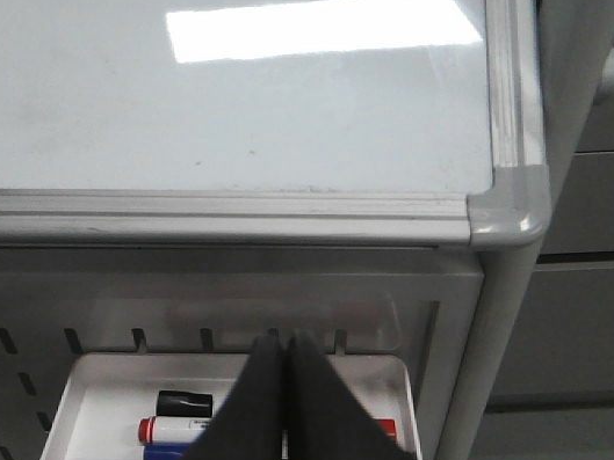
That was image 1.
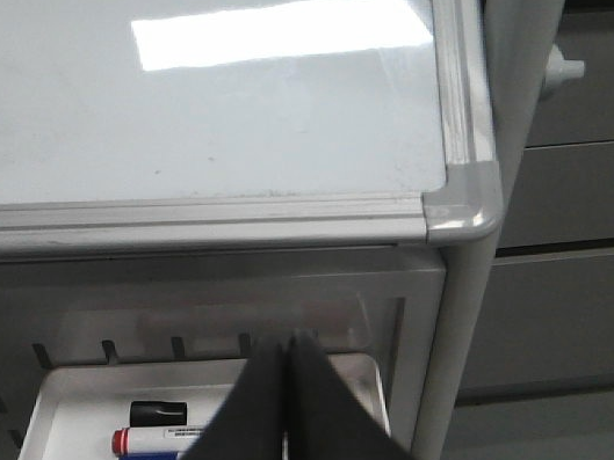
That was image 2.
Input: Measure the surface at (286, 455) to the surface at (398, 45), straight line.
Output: Roughly 0.190 metres
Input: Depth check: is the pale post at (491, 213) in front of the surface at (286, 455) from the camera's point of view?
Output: No
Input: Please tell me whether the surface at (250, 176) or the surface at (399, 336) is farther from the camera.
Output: The surface at (399, 336)
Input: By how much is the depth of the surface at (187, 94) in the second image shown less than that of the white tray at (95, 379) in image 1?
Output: 0.106 metres
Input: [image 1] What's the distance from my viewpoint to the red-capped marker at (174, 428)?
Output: Roughly 0.324 metres
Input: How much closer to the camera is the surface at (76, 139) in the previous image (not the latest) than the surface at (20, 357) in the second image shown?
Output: 0.104 metres
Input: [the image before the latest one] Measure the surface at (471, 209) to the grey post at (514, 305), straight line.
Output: Roughly 0.098 metres
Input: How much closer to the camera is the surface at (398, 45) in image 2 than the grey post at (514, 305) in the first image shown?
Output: 0.056 metres
